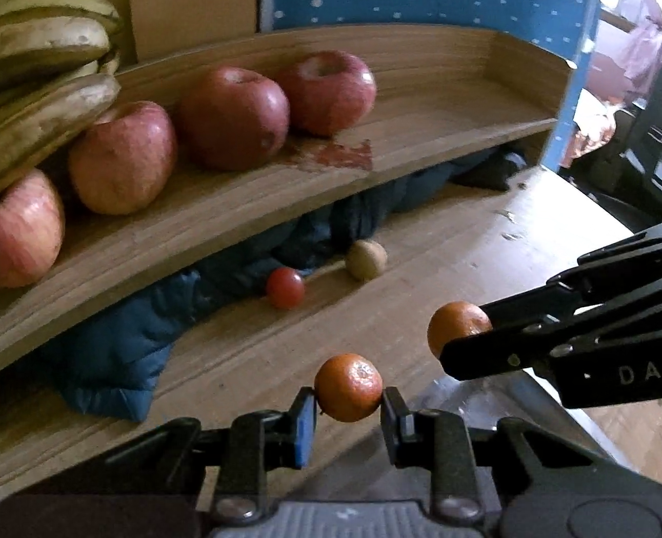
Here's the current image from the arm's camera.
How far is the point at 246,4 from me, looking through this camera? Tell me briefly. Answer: Looking through the camera, the point at 246,4 is about 21.6 cm away.
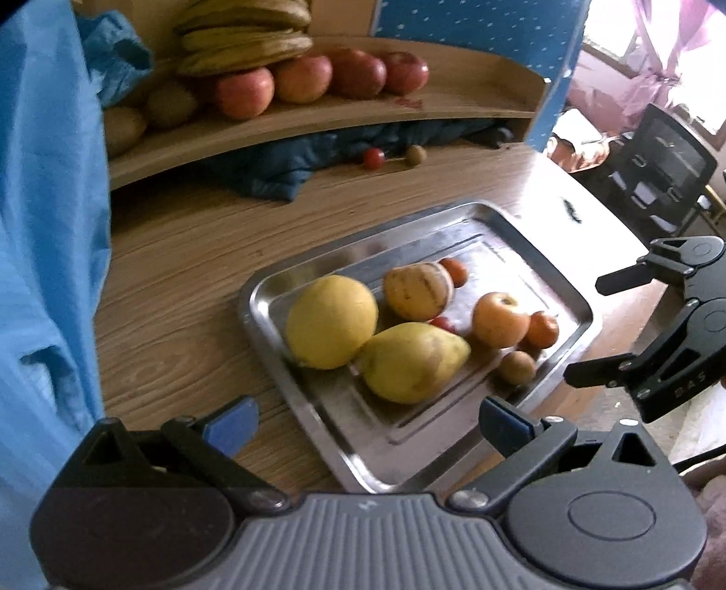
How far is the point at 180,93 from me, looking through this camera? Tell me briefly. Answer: Looking through the camera, the point at 180,93 is about 26.0 cm away.
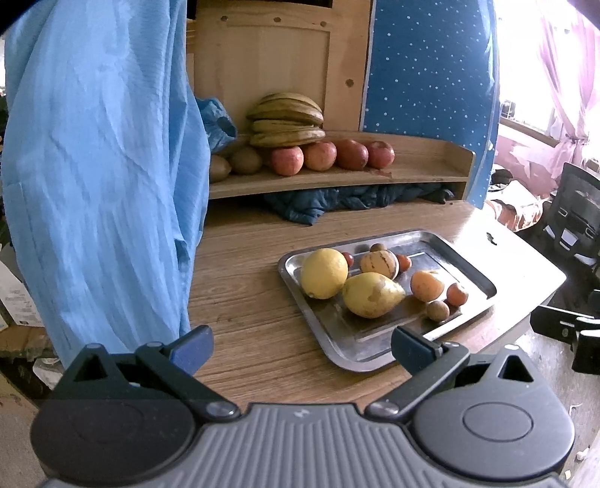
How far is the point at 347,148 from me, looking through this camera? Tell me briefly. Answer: Looking through the camera, the point at 347,148 is about 51.3 cm away.
